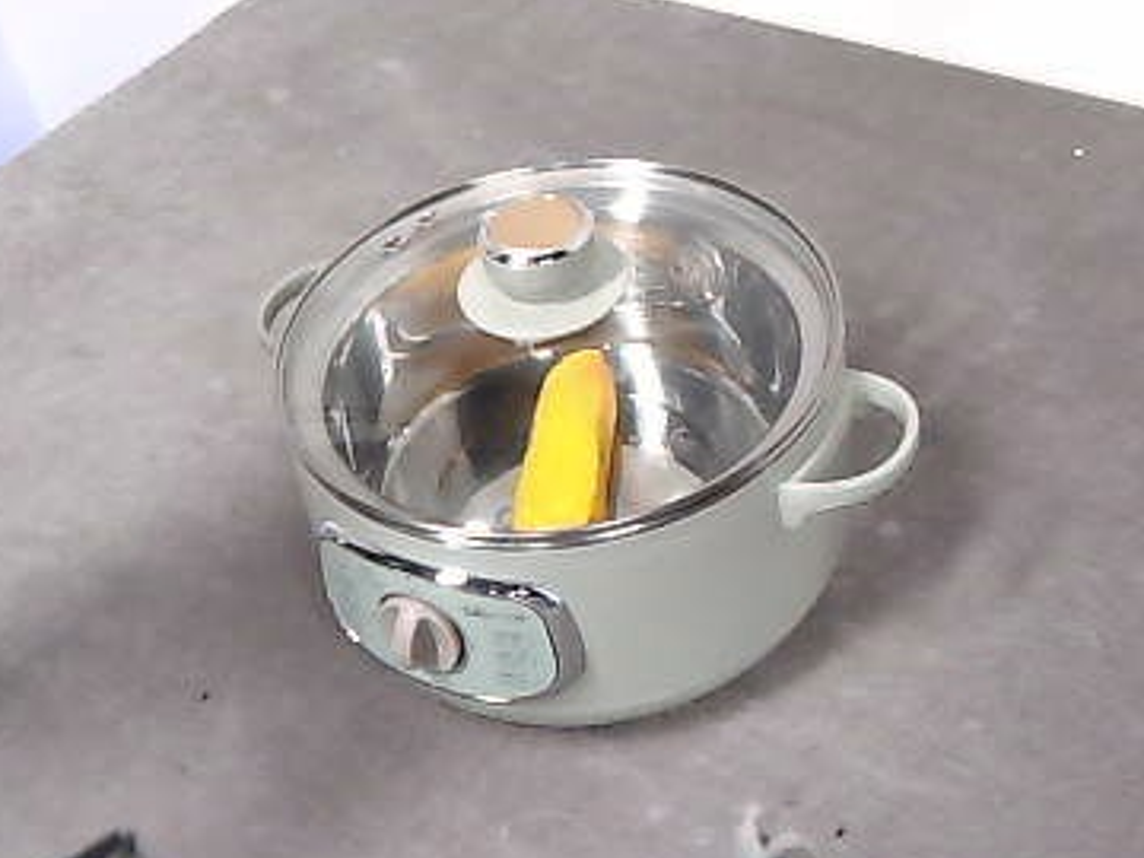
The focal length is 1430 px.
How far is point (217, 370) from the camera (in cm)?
82.9
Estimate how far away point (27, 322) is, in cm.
88.7
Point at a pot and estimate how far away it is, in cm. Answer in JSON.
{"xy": [675, 633], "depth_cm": 56.6}
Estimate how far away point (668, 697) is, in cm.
59.6
